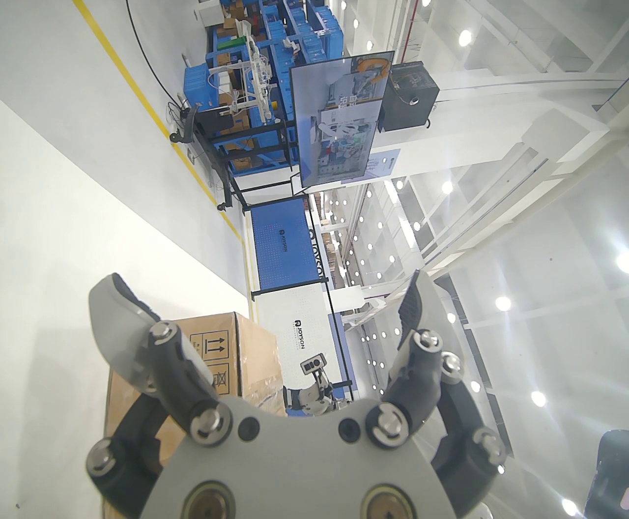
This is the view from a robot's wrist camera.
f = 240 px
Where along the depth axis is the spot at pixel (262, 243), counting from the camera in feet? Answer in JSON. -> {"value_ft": 12.0}
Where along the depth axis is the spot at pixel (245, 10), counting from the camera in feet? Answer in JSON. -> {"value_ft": 11.7}
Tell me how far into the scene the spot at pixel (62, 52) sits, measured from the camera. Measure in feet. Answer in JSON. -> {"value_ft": 2.9}
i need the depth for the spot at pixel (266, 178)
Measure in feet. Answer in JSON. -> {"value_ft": 11.0}
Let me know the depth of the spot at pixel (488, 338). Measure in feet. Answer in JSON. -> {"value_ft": 15.9}
